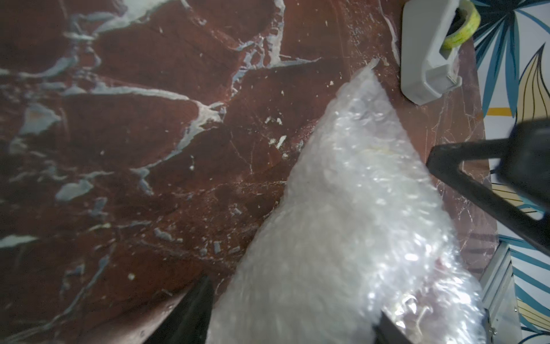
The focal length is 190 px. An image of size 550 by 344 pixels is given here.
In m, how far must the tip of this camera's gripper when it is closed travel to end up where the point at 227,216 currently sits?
0.049

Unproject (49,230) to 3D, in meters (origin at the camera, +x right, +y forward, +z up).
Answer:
(-0.100, 0.086, -0.025)

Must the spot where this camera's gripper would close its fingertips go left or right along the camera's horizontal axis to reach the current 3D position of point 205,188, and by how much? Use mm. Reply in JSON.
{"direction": "left", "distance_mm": 42}

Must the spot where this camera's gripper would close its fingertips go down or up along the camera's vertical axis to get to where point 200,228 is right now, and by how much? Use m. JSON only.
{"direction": "up", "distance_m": 0.018}

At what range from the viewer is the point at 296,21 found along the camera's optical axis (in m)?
0.160

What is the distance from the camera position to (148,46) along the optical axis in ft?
0.350

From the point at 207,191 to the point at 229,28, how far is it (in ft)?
0.340

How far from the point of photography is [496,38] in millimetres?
393

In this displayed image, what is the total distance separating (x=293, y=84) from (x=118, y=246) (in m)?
0.151

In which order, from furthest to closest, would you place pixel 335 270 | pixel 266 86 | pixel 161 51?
pixel 266 86
pixel 161 51
pixel 335 270

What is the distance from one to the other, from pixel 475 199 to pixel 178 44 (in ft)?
0.634

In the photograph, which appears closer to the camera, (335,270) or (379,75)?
(335,270)

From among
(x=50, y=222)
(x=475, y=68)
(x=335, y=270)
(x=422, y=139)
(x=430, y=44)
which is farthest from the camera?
(x=475, y=68)

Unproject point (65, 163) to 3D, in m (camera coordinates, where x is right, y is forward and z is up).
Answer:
(-0.097, 0.089, 0.003)

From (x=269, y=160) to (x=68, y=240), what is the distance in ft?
0.369

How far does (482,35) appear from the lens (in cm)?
40.6

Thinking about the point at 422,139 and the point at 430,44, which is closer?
the point at 430,44

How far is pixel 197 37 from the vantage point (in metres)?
0.120

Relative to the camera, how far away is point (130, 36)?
0.103 meters

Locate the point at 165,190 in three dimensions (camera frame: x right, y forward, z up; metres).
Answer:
(-0.061, 0.109, -0.010)

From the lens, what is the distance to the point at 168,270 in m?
0.108

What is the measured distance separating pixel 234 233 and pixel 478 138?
509mm

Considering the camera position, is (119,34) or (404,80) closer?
(119,34)

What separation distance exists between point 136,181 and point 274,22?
143 mm

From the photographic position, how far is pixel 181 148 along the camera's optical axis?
0.373 ft

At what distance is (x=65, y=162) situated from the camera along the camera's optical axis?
0.089 metres

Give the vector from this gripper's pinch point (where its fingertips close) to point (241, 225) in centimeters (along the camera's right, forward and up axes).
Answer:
(-2.2, 3.5, 1.6)
